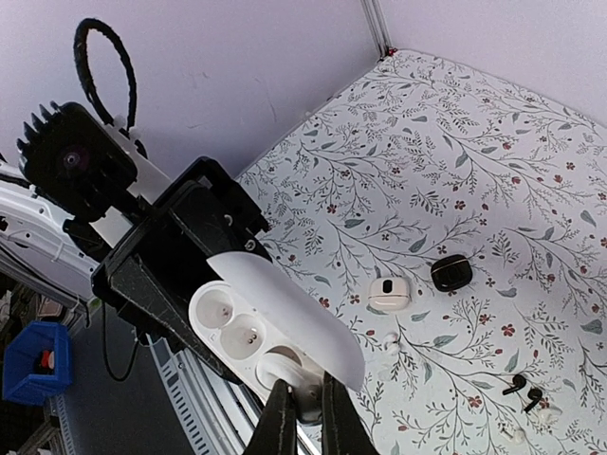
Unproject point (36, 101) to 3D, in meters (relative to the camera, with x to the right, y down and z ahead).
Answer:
(-0.476, -0.220, 0.408)

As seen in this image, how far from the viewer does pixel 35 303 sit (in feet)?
2.696

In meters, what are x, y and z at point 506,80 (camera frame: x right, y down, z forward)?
(0.421, -0.303, 0.537)

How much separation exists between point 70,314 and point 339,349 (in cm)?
87.5

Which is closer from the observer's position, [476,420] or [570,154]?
[476,420]

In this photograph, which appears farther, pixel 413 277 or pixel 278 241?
pixel 278 241

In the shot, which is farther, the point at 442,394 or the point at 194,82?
the point at 194,82

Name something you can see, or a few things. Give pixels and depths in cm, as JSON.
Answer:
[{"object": "loose white earbud", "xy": [389, 343], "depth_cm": 38.5}, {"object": "case", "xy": [228, 327], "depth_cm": 10.8}]

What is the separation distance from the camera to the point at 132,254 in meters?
0.141

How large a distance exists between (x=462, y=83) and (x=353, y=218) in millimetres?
386

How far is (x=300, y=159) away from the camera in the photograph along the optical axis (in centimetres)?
63.3

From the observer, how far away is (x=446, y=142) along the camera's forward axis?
1.692 ft

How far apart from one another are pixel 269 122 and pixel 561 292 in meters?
0.671

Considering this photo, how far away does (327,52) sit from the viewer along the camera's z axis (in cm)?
70.8

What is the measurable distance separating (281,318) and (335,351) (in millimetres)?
18

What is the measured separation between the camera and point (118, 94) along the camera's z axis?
0.498m

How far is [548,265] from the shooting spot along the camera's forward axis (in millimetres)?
344

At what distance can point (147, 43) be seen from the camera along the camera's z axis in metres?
0.480
